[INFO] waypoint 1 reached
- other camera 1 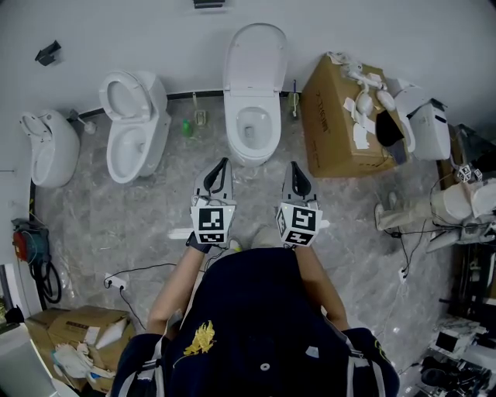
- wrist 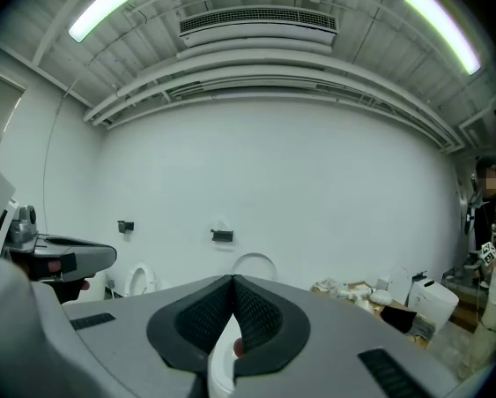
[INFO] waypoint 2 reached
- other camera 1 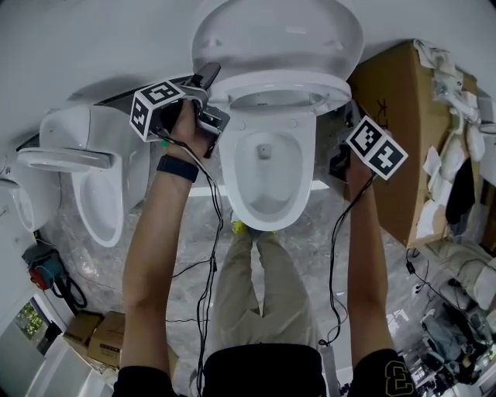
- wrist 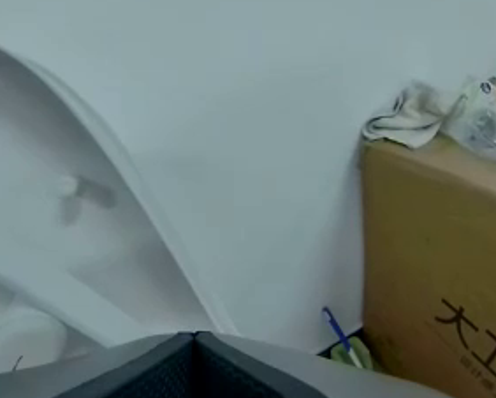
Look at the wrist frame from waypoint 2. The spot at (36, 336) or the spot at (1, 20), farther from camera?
the spot at (1, 20)

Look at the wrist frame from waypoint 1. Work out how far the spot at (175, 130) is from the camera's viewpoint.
126.9 cm

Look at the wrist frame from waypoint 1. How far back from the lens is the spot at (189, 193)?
114.6 cm

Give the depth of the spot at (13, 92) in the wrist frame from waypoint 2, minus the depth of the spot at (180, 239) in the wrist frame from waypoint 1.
-95.1 cm

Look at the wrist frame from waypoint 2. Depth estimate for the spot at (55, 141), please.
15.3 cm

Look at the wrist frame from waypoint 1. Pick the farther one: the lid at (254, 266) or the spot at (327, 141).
the spot at (327, 141)

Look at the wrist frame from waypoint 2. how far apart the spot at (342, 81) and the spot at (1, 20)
49.4 cm

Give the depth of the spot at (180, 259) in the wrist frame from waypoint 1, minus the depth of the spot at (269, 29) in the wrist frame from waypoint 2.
72.3 cm

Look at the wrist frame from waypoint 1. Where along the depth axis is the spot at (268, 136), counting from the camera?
118.9 cm

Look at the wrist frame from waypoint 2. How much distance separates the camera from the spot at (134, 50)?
28.5 cm

